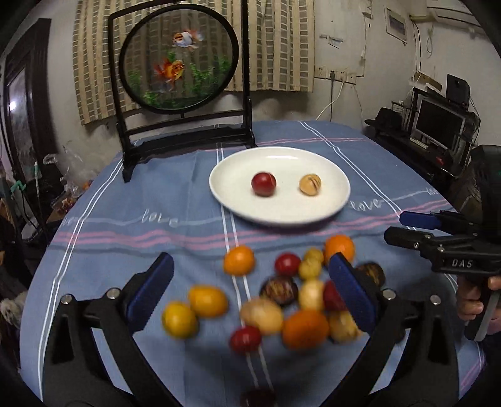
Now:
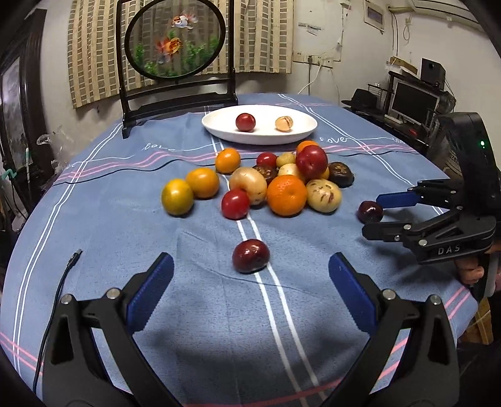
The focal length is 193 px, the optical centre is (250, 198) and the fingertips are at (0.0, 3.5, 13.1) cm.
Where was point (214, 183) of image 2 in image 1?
[221, 310]
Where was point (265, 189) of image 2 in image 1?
[281, 326]
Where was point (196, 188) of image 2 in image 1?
[200, 311]
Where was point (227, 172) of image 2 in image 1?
[238, 274]
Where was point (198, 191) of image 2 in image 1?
[203, 313]
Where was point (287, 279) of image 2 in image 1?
out of view
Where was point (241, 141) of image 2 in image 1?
[257, 221]
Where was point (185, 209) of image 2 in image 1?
[189, 334]
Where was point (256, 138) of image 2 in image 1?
[276, 217]
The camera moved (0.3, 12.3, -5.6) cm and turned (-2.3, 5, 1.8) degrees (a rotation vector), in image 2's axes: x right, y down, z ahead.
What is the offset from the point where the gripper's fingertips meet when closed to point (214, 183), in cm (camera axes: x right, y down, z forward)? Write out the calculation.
Same point in image 1: (221, 310)
Lens distortion: too large to triangulate
Estimated depth ≈ 22.6 cm
Right of the camera = (x - centre x) * depth / focal length = (214 - 250) * 22.6 / 193 = -4.2 cm
Down from the camera = (y - centre y) * depth / focal length = (183 - 198) * 22.6 / 193 = -1.8 cm
From the fingertips = (right, down, depth) - fingertips = (-4.2, -1.8, 22.6) - (0.0, 3.5, 13.1) = (-4.2, -5.3, 9.5) cm
Is that point where the fingertips would close? no
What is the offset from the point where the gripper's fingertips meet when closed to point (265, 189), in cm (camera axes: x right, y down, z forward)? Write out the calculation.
Same point in image 1: (281, 326)
Lens distortion: too large to triangulate
Estimated depth ≈ 21.1 cm
Right of the camera = (x - centre x) * depth / focal length = (265 - 250) * 21.1 / 193 = 1.6 cm
Down from the camera = (y - centre y) * depth / focal length = (189 - 198) * 21.1 / 193 = -1.0 cm
From the fingertips = (right, down, depth) - fingertips = (1.6, -1.0, 21.1) - (0.0, 3.5, 13.1) = (1.6, -4.5, 8.0) cm
Is that point where the fingertips would close? no
